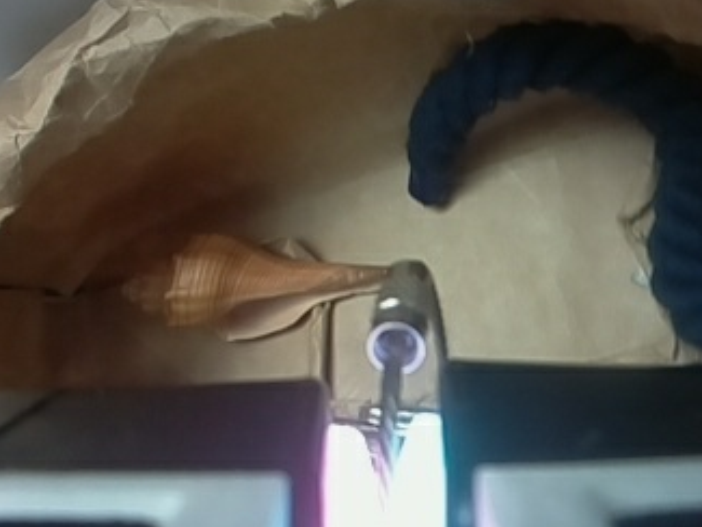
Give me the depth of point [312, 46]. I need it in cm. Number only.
18.1
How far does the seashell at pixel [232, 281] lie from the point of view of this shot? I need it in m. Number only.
0.212
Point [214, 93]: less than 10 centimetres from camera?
No.
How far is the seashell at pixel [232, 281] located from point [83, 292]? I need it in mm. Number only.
73
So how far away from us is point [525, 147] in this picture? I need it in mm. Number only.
212
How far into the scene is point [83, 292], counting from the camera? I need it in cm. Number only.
25.3
